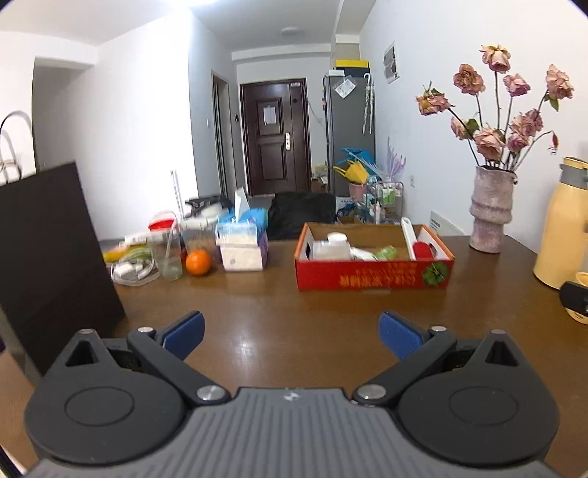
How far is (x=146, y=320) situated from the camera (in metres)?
0.474

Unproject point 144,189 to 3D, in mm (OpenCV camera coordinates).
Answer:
(-1687, -644, 2776)

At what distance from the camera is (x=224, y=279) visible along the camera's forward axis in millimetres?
618

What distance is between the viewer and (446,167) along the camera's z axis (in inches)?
53.42

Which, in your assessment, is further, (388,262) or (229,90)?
(229,90)

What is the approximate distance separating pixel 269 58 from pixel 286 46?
39.3 centimetres

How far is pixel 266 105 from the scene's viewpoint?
435.0 centimetres

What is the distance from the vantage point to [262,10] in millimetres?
2348

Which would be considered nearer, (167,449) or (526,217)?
(167,449)

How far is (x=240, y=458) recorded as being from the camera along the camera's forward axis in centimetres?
3.8

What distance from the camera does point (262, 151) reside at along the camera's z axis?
15.362 feet

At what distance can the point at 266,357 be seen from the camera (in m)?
0.385

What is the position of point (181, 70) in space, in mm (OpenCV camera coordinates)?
(-1154, -1819, 2266)

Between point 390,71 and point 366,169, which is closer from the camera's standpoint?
point 390,71

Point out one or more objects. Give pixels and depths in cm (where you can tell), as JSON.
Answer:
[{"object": "white bottle", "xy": [332, 248], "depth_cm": 59.7}, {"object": "black bag", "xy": [48, 253]}, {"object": "brown wooden table", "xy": [279, 331], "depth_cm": 44.2}, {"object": "green wrapper", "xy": [386, 253]}, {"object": "red cardboard box", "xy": [367, 277], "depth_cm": 52.3}, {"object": "glass", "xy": [167, 253]}]

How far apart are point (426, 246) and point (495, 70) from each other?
0.472 m

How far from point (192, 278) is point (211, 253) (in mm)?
91

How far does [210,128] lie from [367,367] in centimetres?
342.8
